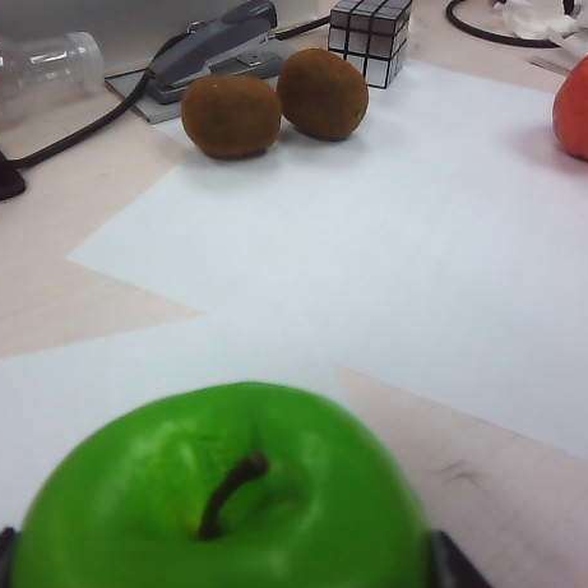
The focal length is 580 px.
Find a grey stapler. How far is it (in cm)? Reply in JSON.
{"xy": [232, 44], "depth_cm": 48.6}
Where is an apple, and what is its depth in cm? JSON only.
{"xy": [246, 496], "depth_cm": 9.5}
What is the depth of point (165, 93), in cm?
47.4
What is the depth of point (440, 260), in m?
0.348
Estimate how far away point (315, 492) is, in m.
0.091
